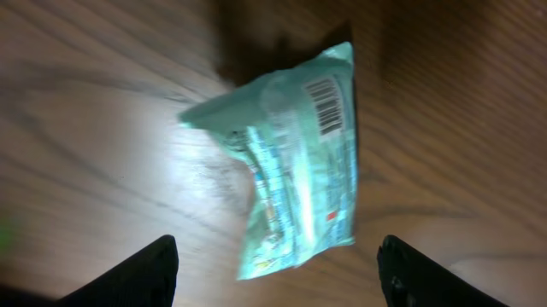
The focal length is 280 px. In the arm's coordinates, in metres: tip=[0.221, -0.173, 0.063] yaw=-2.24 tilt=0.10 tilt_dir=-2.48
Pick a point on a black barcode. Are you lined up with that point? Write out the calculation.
Black barcode: at (329, 106)
Where the gripper would land: (267, 209)
Error right in the image: about 0.025 m
Error up in the image: about 0.040 m
Image right, in the arm's axes = (cos(yaw), sin(yaw)) = (cos(-2.24), sin(-2.24)) = (-0.620, -0.784)
Image up, in the arm's axes = (-sin(yaw), cos(yaw)) = (0.784, -0.620)
Move = error right * image right + error up * image up = 0.025 * (-0.620, -0.784) + 0.040 * (0.784, -0.620) = (0.016, -0.044) m
New position = tip + move = (0.221, -0.173) + (0.016, -0.044) = (0.237, -0.217) m
Length of the move = sqrt(0.016^2 + (-0.044)^2) = 0.047 m
Lined up (within 0.02 m)? 0.047 >= 0.02, so no
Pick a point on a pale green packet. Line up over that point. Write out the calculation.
Pale green packet: at (294, 184)
Where the gripper would land: (267, 209)
Error right in the image: about 0.011 m
Error up in the image: about 0.011 m
Image right, in the arm's axes = (cos(yaw), sin(yaw)) = (cos(-2.24), sin(-2.24)) = (-0.620, -0.784)
Image up, in the arm's axes = (-sin(yaw), cos(yaw)) = (0.784, -0.620)
Move = error right * image right + error up * image up = 0.011 * (-0.620, -0.784) + 0.011 * (0.784, -0.620) = (0.002, -0.015) m
New position = tip + move = (0.221, -0.173) + (0.002, -0.015) = (0.223, -0.188) m
Length of the move = sqrt(0.002^2 + (-0.015)^2) = 0.015 m
Lined up to begin with (within 0.02 m)? 0.015 < 0.02, so yes
